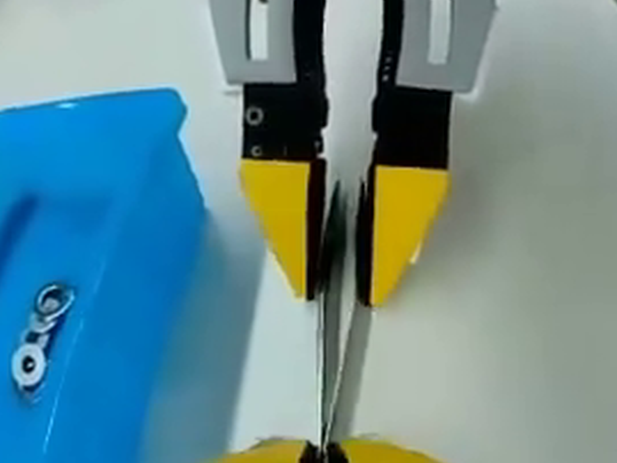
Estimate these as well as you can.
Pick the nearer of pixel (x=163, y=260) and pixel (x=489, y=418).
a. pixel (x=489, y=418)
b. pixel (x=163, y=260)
a.
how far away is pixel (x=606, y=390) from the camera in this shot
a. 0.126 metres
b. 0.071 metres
a.
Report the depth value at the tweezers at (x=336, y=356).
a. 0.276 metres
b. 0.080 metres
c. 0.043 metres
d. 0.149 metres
d.
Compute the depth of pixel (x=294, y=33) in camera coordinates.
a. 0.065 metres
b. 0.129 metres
b.
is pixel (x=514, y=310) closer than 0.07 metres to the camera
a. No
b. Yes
a.
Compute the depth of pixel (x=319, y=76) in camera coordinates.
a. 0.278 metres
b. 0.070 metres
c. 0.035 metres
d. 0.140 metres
d.
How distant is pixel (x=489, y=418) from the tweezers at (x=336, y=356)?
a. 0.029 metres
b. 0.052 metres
b.
